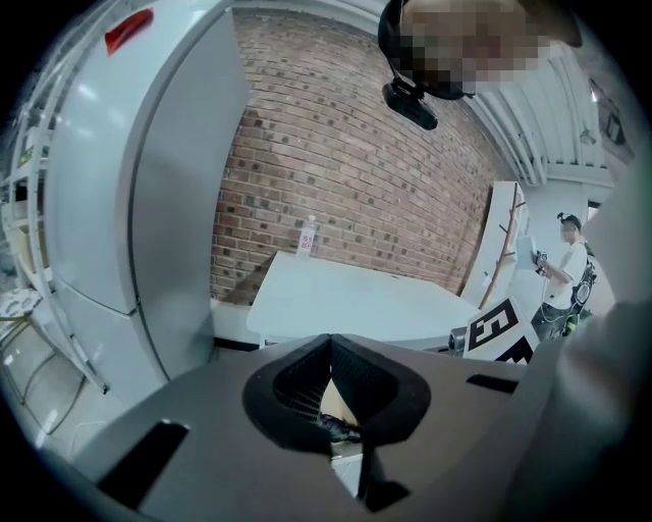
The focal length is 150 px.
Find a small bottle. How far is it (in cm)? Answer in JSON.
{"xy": [309, 228], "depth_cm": 70.4}
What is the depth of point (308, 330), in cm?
29.4
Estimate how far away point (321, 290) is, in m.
0.501
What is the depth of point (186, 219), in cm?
40.4
